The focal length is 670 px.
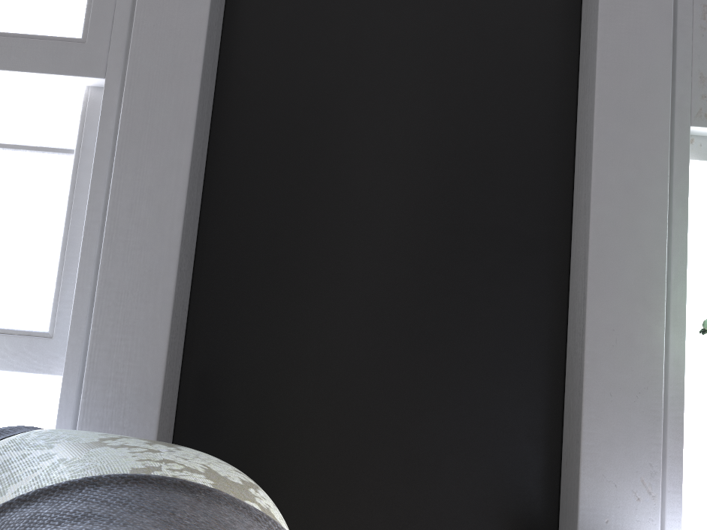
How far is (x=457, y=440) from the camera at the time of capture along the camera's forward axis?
5.21 ft

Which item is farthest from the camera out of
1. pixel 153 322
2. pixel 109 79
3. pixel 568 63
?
pixel 568 63

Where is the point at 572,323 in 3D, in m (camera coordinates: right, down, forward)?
(0.52, 0.14, 1.58)

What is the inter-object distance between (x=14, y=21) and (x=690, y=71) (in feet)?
5.46

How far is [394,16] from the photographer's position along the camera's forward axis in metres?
1.77

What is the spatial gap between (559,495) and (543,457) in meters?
0.09

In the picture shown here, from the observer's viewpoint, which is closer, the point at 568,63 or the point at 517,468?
the point at 517,468

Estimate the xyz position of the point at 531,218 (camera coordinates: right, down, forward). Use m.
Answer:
(0.45, -0.12, 1.67)

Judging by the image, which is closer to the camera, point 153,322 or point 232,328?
point 153,322

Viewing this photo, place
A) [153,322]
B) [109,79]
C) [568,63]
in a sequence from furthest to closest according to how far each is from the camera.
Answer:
[568,63], [109,79], [153,322]

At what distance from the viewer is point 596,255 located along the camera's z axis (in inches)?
59.7

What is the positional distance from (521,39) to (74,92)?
3.79 ft

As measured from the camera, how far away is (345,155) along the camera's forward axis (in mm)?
1706

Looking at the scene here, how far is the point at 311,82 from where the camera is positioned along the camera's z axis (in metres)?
1.74

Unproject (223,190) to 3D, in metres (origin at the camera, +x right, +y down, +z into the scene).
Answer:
(-0.33, -0.19, 1.69)

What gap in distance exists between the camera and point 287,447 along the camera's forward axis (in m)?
1.59

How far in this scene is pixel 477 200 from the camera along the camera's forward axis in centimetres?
168

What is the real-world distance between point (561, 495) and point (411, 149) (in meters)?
0.92

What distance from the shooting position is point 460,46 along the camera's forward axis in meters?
1.75

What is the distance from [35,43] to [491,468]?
1508 mm

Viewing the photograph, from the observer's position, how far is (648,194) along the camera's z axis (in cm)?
154

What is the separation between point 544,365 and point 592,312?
0.20 meters
